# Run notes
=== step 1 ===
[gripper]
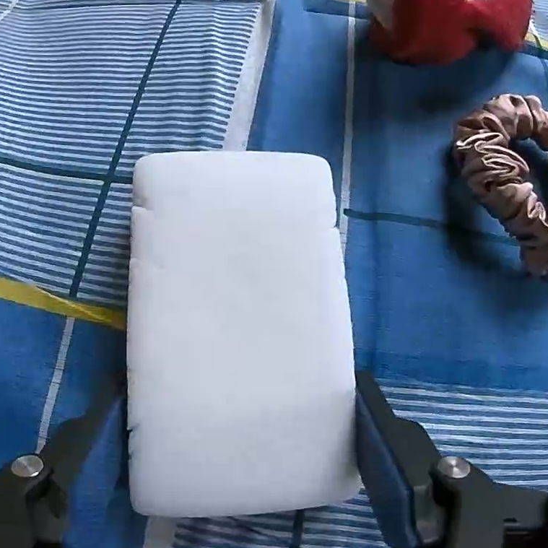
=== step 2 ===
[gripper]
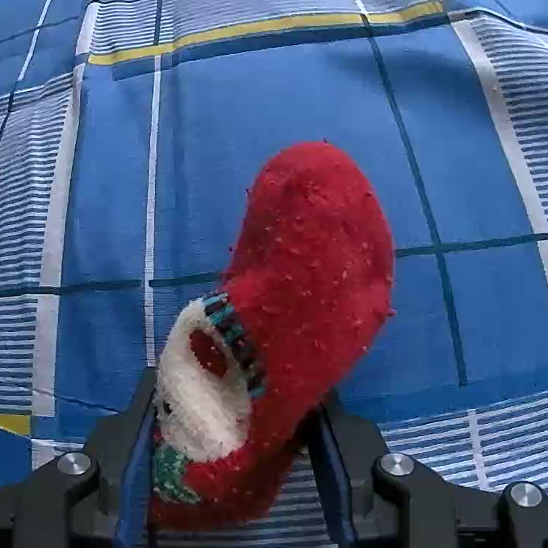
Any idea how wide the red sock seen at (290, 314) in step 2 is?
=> 1.5 in
